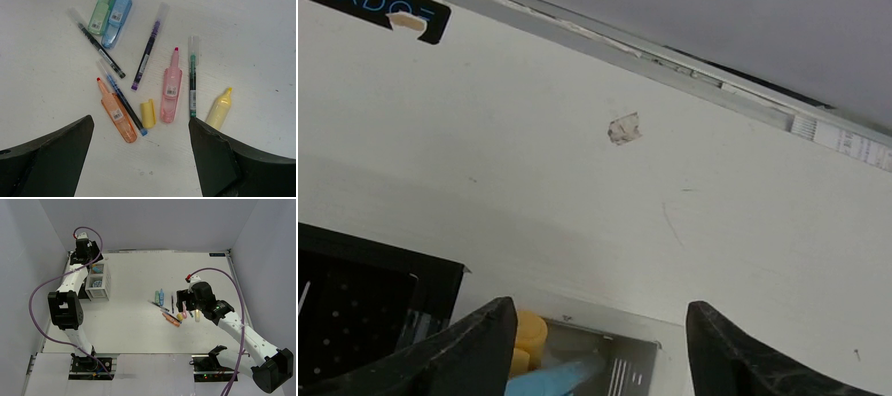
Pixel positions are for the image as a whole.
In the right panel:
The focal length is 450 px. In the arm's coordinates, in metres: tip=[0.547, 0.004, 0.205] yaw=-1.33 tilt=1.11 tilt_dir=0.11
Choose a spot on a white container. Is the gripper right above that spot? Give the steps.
White container: at (641, 365)
Spot straight below the gripper: (574, 322)
Error right in the image ≈ 0.035 m
Error up in the image ≈ -0.020 m
Image right, in the arm's axes = (cos(yaw), sin(yaw)) = (cos(-1.33), sin(-1.33)) = (0.238, -0.971)
Image up, in the arm's axes = (-sin(yaw), cos(yaw)) = (0.971, 0.238)
Move = error right · image right + error up · image up = 0.035 · (0.238, -0.971) + (-0.020) · (0.971, 0.238) = (-0.011, -0.039) m
Goal = tip + move = (0.547, 0.004) + (-0.011, -0.039) = (0.536, -0.035) m
Length of the move = √((-0.011)² + (-0.039)²) = 0.041 m
Lined up (within 0.02 m)? 0.041 ≥ 0.02, so no
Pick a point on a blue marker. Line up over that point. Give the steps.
Blue marker: at (551, 387)
Spot straight below the gripper: (574, 322)
Error right in the image ≈ -0.009 m
Error up in the image ≈ -0.029 m
Image right, in the arm's axes = (cos(yaw), sin(yaw)) = (cos(-1.33), sin(-1.33)) = (0.238, -0.971)
Image up, in the arm's axes = (-sin(yaw), cos(yaw)) = (0.971, 0.238)
Move = error right · image right + error up · image up = -0.009 · (0.238, -0.971) + (-0.029) · (0.971, 0.238) = (-0.030, 0.002) m
Goal = tip + move = (0.547, 0.004) + (-0.030, 0.002) = (0.517, 0.006) m
Length of the move = √((-0.030)² + 0.002²) = 0.030 m
Lined up before the move (within 0.02 m)? 0.030 ≥ 0.02, so no
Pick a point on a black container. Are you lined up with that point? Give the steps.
Black container: at (337, 315)
Spot straight below the gripper: (574, 322)
Error right in the image ≈ -0.131 m
Error up in the image ≈ 0.008 m
Image right, in the arm's axes = (cos(yaw), sin(yaw)) = (cos(-1.33), sin(-1.33)) = (0.238, -0.971)
Image up, in the arm's axes = (-sin(yaw), cos(yaw)) = (0.971, 0.238)
Move = error right · image right + error up · image up = -0.131 · (0.238, -0.971) + 0.008 · (0.971, 0.238) = (-0.023, 0.129) m
Goal = tip + move = (0.547, 0.004) + (-0.023, 0.129) = (0.524, 0.133) m
Length of the move = √((-0.023)² + 0.129²) = 0.131 m
Lined up (within 0.02 m)? 0.131 ≥ 0.02, so no
